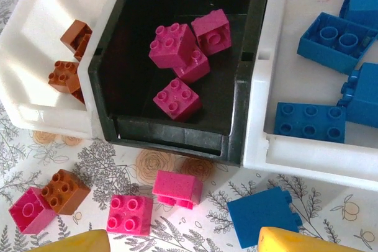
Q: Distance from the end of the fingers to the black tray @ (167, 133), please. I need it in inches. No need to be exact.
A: approximately 4 inches
